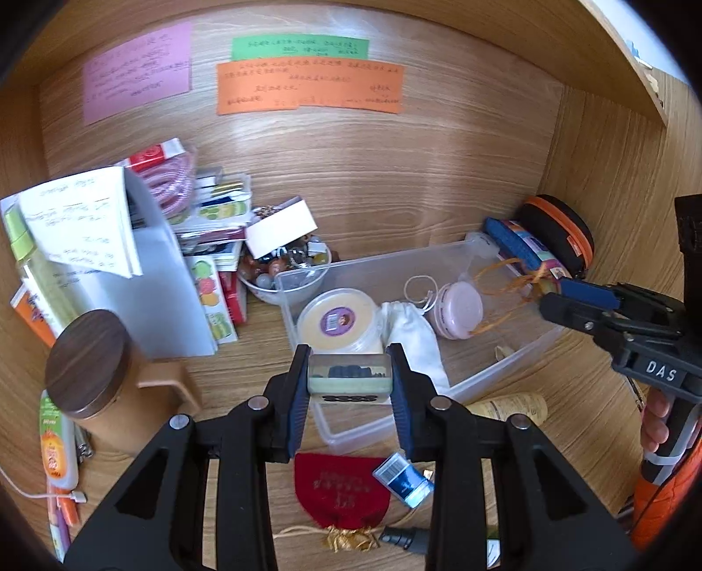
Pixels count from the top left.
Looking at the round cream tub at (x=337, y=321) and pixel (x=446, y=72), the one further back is pixel (x=446, y=72).
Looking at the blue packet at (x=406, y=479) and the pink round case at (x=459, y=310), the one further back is the pink round case.
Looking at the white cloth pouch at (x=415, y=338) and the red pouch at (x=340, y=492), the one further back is the white cloth pouch.
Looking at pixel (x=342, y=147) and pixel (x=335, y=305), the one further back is pixel (x=342, y=147).
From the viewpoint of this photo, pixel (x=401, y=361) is 10.2 cm away.
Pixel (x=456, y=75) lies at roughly 24.8 cm from the camera.
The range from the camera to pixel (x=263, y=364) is 25.2 cm.
